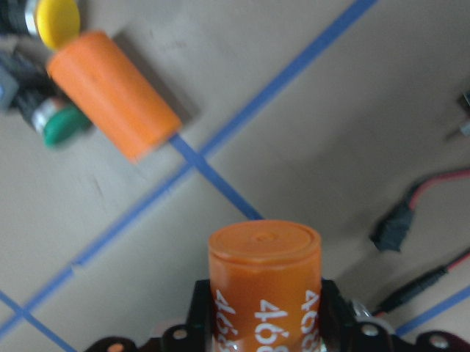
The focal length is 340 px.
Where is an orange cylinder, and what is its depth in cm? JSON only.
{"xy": [265, 262], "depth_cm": 12.4}
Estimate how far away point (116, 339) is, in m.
0.106
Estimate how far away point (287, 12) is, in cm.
22.6
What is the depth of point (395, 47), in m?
0.228
